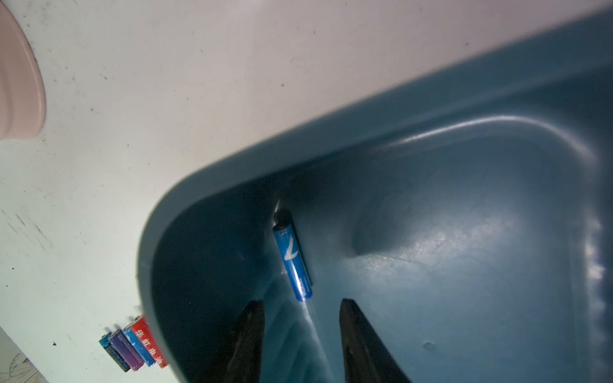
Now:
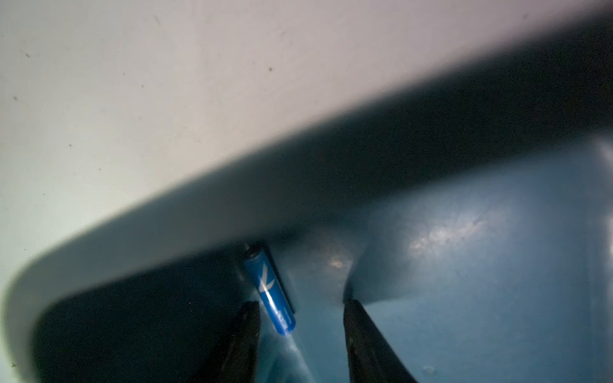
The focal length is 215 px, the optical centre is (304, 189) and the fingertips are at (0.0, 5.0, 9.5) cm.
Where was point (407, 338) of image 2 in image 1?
[411, 312]
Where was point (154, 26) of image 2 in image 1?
[200, 57]
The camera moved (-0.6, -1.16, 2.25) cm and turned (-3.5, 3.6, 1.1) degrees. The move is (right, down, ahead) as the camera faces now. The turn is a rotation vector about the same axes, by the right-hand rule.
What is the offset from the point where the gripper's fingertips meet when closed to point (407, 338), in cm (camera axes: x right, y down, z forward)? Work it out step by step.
Match in image 1: (411, 312)
Lens distortion: small
Without the rotation = (411, 312) rotated by (3.5, -3.6, -1.1) degrees = (394, 290)
Disparity in y = 290 − 338 = -48 px
Pixels from centre = 290 − 189 = 101 px
Depth = (focal length × move down − pixels from centre × move ahead) / disparity = (215 × (-1.16) − 101 × 2.25) / (-48) = (-249.4 − 227.25) / (-48) = -476.65 / (-48) = 9.9 cm
Right of the camera ≈ 4.8 cm
Down from the camera ≈ 6.5 cm
Offset = (right, down, depth) − fingertips = (4.8, 6.5, 9.9) − (0.0, 5.0, 9.5) = (4.8, 1.5, 0.4) cm
Would the fingertips close on that exact spot? maybe
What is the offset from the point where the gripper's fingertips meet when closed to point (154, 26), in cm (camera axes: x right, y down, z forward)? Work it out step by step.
Match in image 1: (200, 57)
Lens distortion: small
Without the rotation = (200, 57) rotated by (3.5, -3.6, -1.1) degrees = (175, 35)
Disparity in x = 175 − 154 = 21 px
Pixels from centre = 175 − 304 = -129 px
Depth = (focal length × move right − pixels from centre × move ahead) / disparity = (215 × (-0.6) − (-129) × 2.25) / 21 = (-129 − (-290.25)) / 21 = 161.25 / 21 = 7.7 cm
Right of the camera ≈ -5.4 cm
Down from the camera ≈ -5.5 cm
Offset = (right, down, depth) − fingertips = (-5.4, -5.5, 7.7) − (0.0, 5.0, 9.5) = (-5.4, -10.5, -1.8) cm
Would the fingertips close on that exact spot? no
